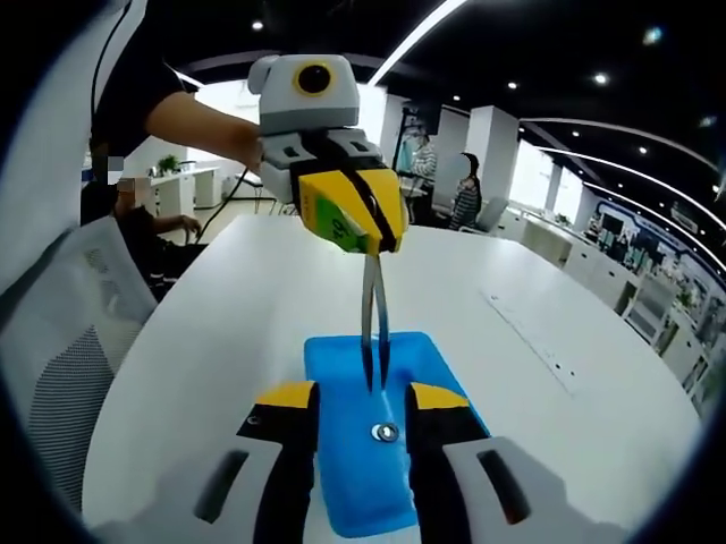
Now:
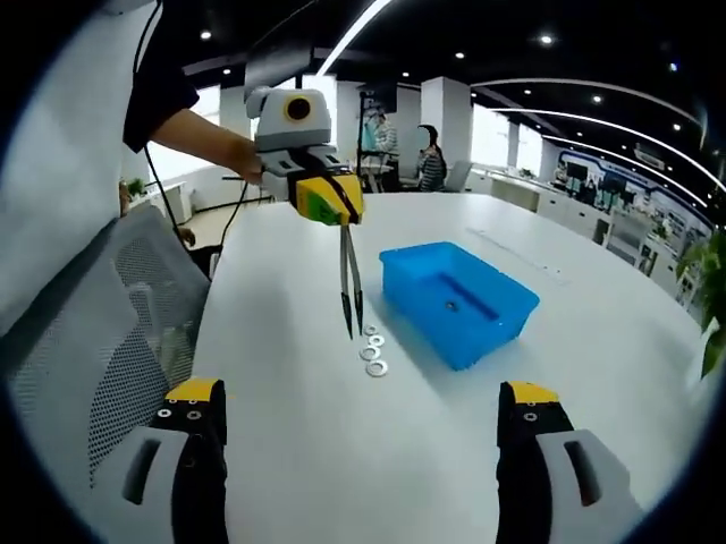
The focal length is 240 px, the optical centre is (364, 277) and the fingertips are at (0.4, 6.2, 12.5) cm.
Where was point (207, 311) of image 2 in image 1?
[140, 339]
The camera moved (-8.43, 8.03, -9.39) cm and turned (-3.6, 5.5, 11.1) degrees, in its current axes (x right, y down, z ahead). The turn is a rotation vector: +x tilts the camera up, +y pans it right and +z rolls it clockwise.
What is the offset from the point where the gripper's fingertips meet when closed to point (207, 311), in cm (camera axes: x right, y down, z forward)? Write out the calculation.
Same point in image 1: (140, 339)
Lens distortion: too large to triangulate
Depth ≈ 26.2 cm
Right of the camera ≈ -20.6 cm
Down from the camera ≈ 4.4 cm
Offset = (right, down, depth) - fingertips = (-20.6, 4.4, 26.2) - (0.4, 6.2, 12.5) = (-21.0, -1.8, 13.7) cm
Would closing now pinch that exact spot? no
